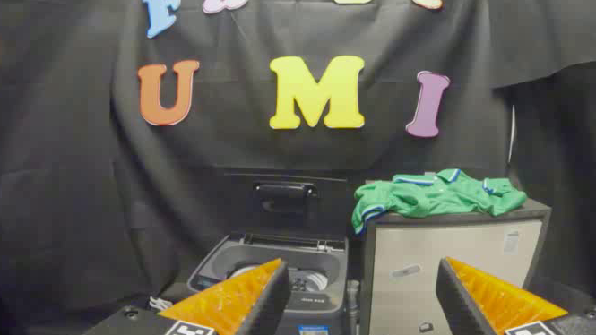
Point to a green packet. not found
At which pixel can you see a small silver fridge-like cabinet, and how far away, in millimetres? [414, 309], 530 millimetres
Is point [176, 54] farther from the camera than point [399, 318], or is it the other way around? point [176, 54]
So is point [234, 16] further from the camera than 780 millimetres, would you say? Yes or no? yes
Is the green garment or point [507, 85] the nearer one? the green garment
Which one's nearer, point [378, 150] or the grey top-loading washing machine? the grey top-loading washing machine
